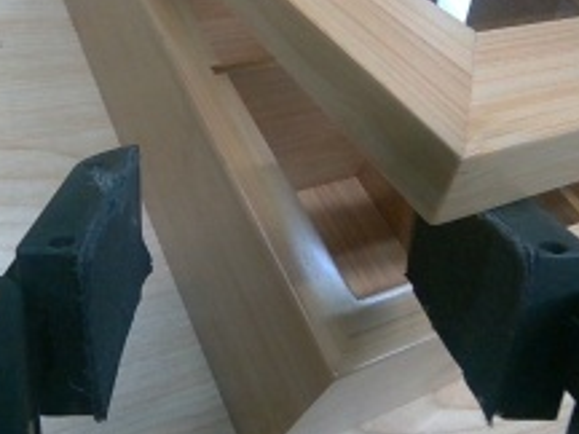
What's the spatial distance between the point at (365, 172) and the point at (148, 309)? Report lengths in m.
Close to 0.095 metres.
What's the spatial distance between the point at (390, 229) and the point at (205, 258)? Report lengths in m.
Close to 0.085 metres.
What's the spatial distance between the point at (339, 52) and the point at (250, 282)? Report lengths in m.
Close to 0.052 metres.
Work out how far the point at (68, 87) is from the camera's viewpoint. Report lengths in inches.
8.9 inches or so.
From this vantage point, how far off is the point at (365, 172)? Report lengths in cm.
Around 22.2 centimetres.
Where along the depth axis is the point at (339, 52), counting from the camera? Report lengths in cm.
Its depth is about 8.5 centimetres.
